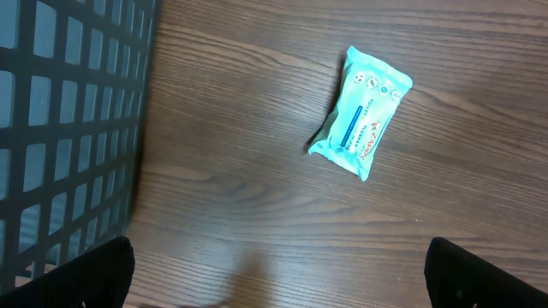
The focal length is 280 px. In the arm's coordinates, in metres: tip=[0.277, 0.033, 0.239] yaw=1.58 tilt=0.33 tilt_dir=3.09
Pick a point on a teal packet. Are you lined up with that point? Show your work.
Teal packet: at (375, 85)
Going straight down, the gripper lands at: (270, 156)
Error right in the image ~ 0.114 m
Error up in the image ~ 0.083 m
Image right, in the arm's axes = (cos(yaw), sin(yaw)) = (cos(1.58), sin(1.58)) = (-0.009, 1.000)
Image up, in the arm's axes = (-sin(yaw), cos(yaw)) = (-1.000, -0.009)
Move = error right * image right + error up * image up = 0.114 * (-0.009, 1.000) + 0.083 * (-1.000, -0.009) = (-0.084, 0.113) m
Goal = tip + move = (0.277, 0.033) + (-0.084, 0.113) = (0.193, 0.146) m
Length of the move = sqrt((-0.084)**2 + 0.113**2) = 0.141 m
Lined up (within 0.02 m)? 0.141 >= 0.02, so no
